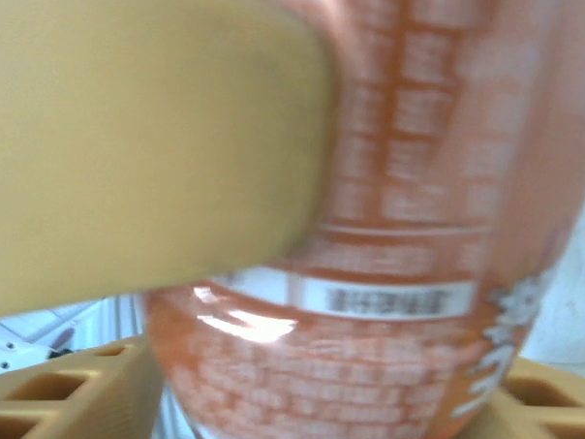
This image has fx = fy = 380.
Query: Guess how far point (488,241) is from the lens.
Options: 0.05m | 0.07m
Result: 0.05m
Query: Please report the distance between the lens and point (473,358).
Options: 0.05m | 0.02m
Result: 0.05m
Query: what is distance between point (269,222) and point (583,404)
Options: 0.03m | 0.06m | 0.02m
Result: 0.06m
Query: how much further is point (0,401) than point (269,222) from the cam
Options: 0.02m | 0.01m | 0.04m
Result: 0.02m
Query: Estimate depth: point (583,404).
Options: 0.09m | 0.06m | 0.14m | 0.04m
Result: 0.06m
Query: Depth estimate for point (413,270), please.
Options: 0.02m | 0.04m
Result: 0.04m
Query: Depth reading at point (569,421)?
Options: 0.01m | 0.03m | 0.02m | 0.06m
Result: 0.06m
